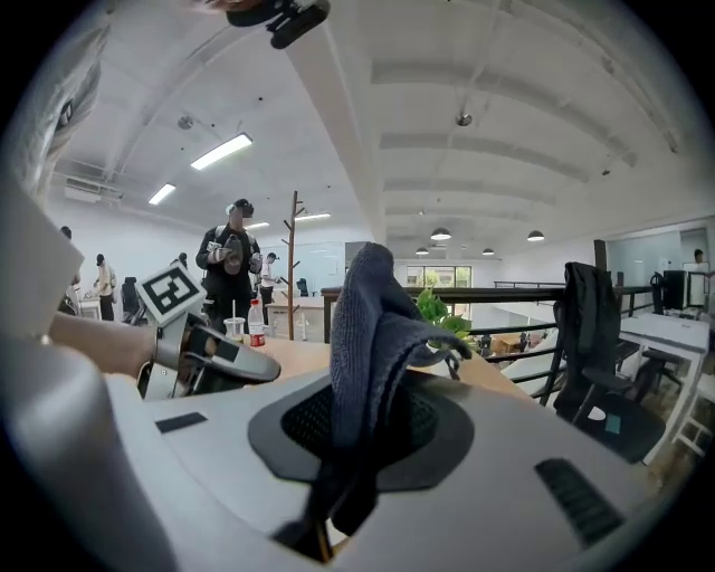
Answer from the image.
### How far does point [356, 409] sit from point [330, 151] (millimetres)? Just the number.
3699

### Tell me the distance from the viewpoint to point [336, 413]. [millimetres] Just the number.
74

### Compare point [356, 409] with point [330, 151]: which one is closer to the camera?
point [356, 409]

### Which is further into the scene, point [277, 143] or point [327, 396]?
point [277, 143]

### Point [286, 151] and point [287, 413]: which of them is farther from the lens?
point [286, 151]

